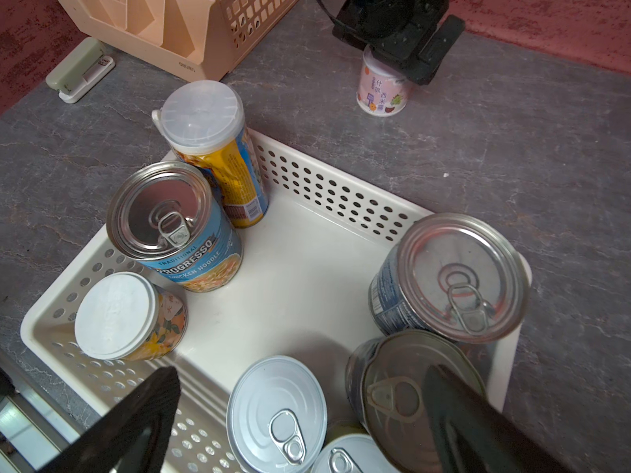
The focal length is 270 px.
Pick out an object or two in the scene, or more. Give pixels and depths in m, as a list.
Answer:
- pink can [383, 96]: 0.366 m
- basket [332, 184]: 0.273 m

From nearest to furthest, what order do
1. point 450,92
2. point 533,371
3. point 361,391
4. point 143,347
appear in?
point 361,391 → point 143,347 → point 533,371 → point 450,92

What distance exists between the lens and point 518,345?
0.925 feet

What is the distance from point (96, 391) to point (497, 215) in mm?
427

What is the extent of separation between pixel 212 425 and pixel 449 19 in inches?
17.62

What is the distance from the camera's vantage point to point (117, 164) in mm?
358

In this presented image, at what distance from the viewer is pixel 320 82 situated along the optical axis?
42.0cm

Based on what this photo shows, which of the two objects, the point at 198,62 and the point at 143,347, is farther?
the point at 198,62

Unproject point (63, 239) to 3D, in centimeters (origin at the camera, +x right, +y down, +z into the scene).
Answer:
(-32.2, 0.4, 31.4)

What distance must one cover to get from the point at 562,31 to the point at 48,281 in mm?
807

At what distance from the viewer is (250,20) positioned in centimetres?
42.1

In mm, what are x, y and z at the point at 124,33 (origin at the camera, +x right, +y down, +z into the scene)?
(-310, -307, 400)

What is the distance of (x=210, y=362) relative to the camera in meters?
0.267

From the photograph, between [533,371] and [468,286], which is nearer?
[468,286]

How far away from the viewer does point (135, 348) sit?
0.207 metres

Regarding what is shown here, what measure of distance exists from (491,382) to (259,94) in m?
0.427

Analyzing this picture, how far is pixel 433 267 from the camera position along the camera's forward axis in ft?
0.642

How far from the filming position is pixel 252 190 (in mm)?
268
